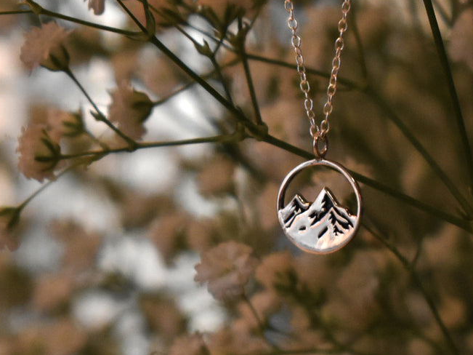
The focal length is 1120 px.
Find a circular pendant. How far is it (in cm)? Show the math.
Position in the image: (318, 214)
Opposite edges: (301, 163), (330, 252)
Size in pixels = sqrt((330 - 301)^2 + (252 - 163)^2) = 94 px
Real size: about 1.3 cm
Distance from the camera = focal length * real size / size in pixels = 1120 * 1.3 / 94 = 15.5 cm
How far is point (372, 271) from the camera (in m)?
0.174
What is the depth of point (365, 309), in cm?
18.0
